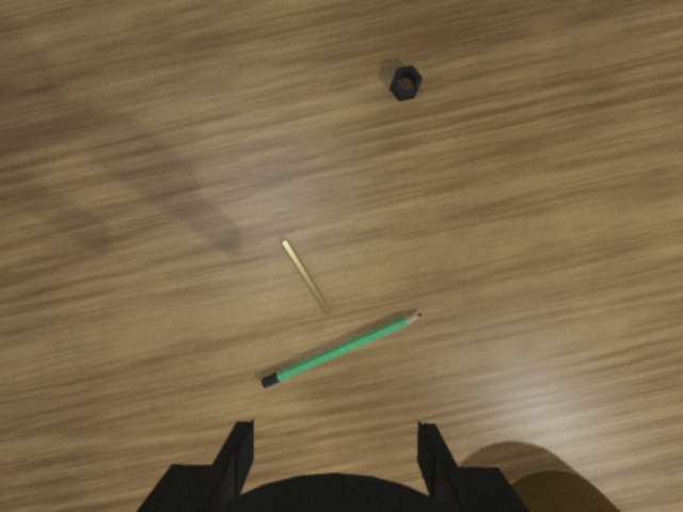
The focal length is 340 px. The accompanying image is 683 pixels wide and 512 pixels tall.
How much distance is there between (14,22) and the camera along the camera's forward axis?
0.808 feet

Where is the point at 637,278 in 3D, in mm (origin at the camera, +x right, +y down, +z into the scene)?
(219, 17, 254)

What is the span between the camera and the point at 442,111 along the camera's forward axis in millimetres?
249

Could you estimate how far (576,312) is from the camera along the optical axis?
0.256 m

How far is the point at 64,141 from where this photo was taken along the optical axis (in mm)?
250

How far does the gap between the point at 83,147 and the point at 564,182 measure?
35.1cm

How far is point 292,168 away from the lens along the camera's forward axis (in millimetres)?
251

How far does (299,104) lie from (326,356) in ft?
0.605

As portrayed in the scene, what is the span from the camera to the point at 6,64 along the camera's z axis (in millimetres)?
248

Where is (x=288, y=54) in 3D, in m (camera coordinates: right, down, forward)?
(-0.038, -0.145, 0.247)

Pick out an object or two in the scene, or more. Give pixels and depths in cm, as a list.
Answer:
- nut [409,75]: 24.2 cm
- pencil [338,350]: 25.0 cm

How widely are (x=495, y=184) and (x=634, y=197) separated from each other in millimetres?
102

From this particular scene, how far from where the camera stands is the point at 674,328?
25.6 cm

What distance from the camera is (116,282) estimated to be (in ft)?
0.837

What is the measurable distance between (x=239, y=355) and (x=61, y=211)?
0.168 meters
